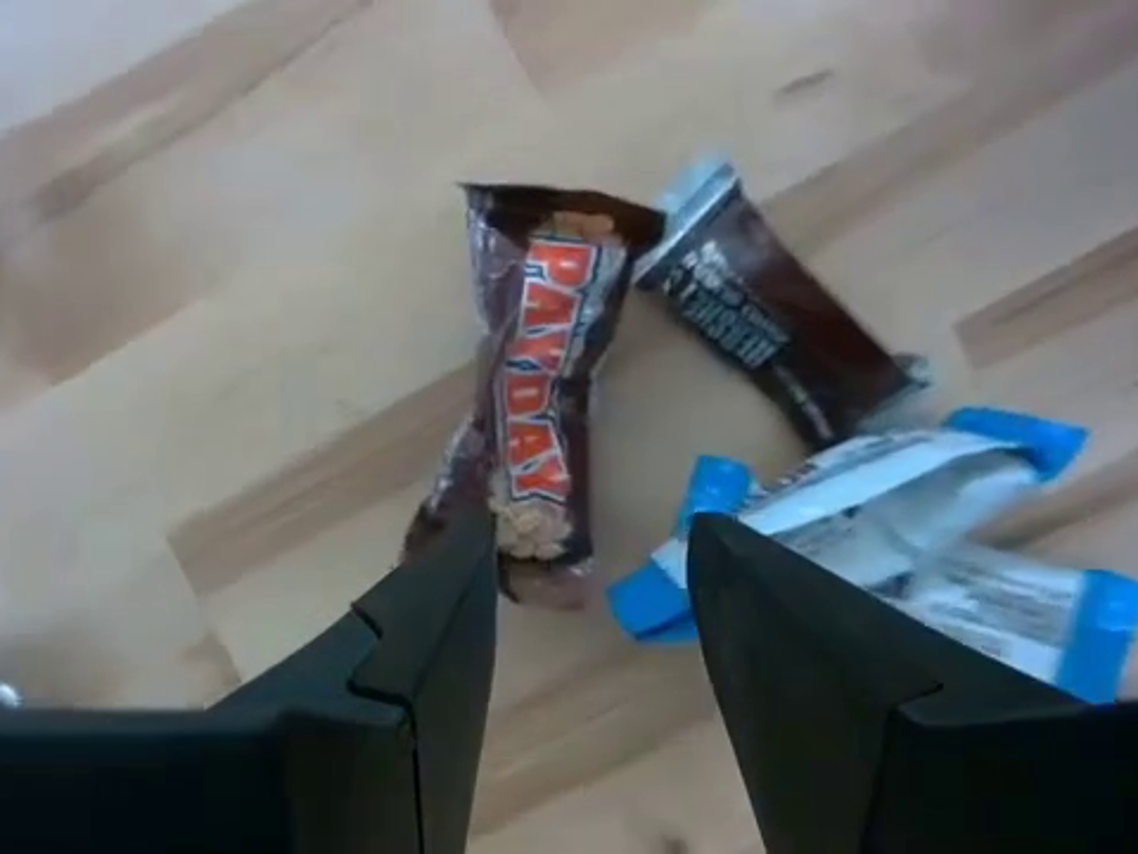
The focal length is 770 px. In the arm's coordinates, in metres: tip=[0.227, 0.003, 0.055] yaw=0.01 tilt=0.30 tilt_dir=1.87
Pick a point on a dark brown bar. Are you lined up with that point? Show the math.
Dark brown bar: pixel (771, 326)
Going straight down, the gripper lands at: (613, 481)
Gap right in the picture ≈ 0.032 m
Gap up in the picture ≈ 0.035 m
Picture right, in the arm's axes = (cos(yaw), sin(yaw)) = (cos(0.01), sin(0.01)) = (1.000, 0.010)
Picture up, in the arm's axes = (-sin(yaw), cos(yaw)) = (-0.010, 1.000)
Move = gap right × picture right + gap up × picture up = 0.032 × (1.000, 0.010) + 0.035 × (-0.010, 1.000) = (0.032, 0.035) m
Goal = tip + move = (0.227, 0.003) + (0.032, 0.035) = (0.259, 0.038) m
Length of the move = √(0.032² + 0.035²) = 0.047 m
Lined up (within 0.02 m)? 0.047 ≥ 0.02, so no
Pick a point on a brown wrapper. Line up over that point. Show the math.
Brown wrapper: pixel (544, 428)
Going straight down, the gripper lands at: (613, 481)
Gap right in the picture ≈ -0.014 m
Gap up in the picture ≈ 0.015 m
Picture right, in the arm's axes = (cos(yaw), sin(yaw)) = (cos(0.01), sin(0.01)) = (1.000, 0.010)
Picture up, in the arm's axes = (-sin(yaw), cos(yaw)) = (-0.010, 1.000)
Move = gap right × picture right + gap up × picture up = -0.014 × (1.000, 0.010) + 0.015 × (-0.010, 1.000) = (-0.014, 0.015) m
Goal = tip + move = (0.227, 0.003) + (-0.014, 0.015) = (0.213, 0.018) m
Length of the move = √((-0.014)² + 0.015²) = 0.021 m
Lined up before the move (within 0.02 m)? 0.021 ≥ 0.02, so no
